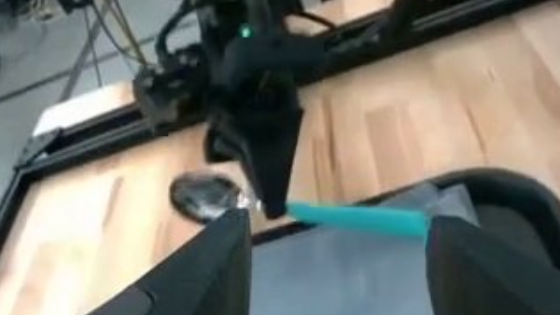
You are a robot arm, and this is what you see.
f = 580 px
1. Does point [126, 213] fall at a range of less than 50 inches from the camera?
yes
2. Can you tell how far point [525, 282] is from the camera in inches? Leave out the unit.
3.0
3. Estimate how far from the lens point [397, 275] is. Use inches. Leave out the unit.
16.7
